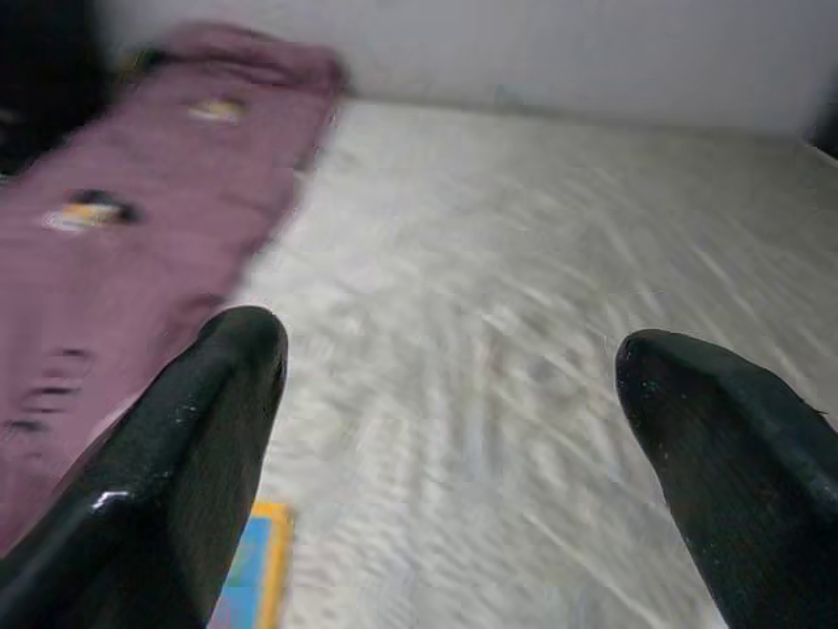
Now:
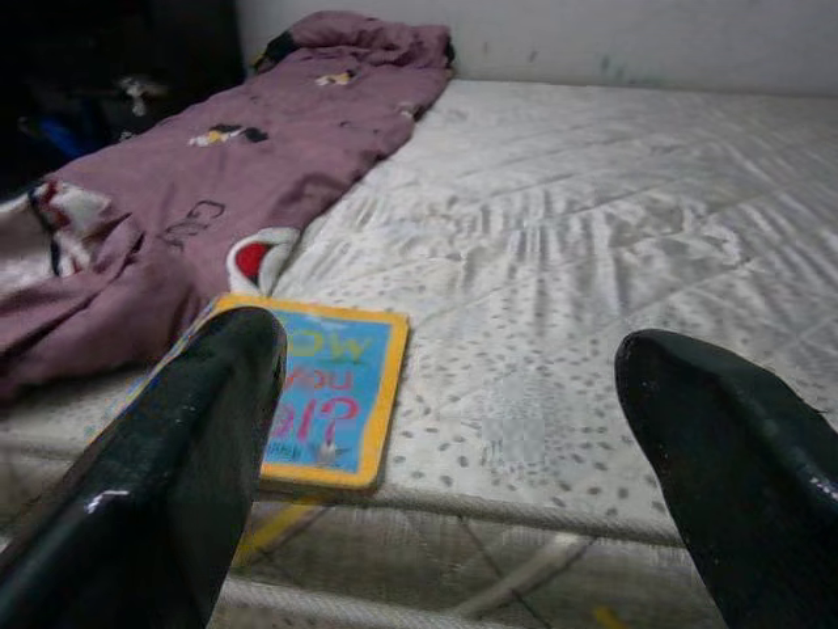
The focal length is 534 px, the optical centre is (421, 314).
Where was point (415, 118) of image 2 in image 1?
[303, 171]
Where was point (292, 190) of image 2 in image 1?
[166, 323]
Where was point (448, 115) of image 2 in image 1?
[339, 162]
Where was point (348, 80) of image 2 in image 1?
[231, 114]
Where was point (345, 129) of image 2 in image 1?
[225, 204]
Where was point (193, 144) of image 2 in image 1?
[50, 229]
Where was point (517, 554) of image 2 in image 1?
out of view
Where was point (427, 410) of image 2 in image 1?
out of view
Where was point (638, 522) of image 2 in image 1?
out of view
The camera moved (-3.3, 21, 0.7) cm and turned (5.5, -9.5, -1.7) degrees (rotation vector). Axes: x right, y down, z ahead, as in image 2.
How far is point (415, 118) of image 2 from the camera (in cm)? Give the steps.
Same point in image 1: (303, 171)
Lens distortion: small
With the camera's turn undone = (303, 171) rotated by (-5.5, 9.5, 1.7) degrees = (398, 225)
Shift in y = 225 − 118 = 107 px
Pixels from centre = 225 − 314 = -89 px
Depth = (focal length × move down − pixels from centre × move ahead) / shift = (534 × 21 − (-89) × 0.7) / 107 = (11214 − (-62.3)) / 107 = 11276.3 / 107 = 105.4 cm
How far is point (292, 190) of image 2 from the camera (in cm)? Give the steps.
Same point in image 1: (166, 323)
Lens distortion: small
With the camera's turn undone = (166, 323) rotated by (-5.5, 9.5, 1.7) degrees = (266, 367)
Shift in y = 367 − 190 = 177 px
Pixels from centre = 367 − 314 = 53 px
Depth = (focal length × move down − pixels from centre × move ahead) / shift = (534 × 21 − 53 × 0.7) / 177 = (11214 − 37.1) / 177 = 11176.9 / 177 = 63.1 cm
